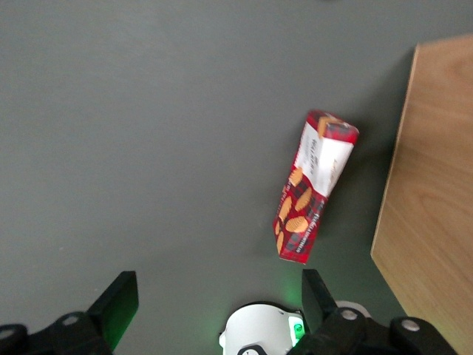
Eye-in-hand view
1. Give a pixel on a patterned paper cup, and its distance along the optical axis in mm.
Not visible
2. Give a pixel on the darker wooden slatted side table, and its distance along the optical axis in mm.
Not in frame
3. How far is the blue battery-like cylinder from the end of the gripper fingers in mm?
Not in the image
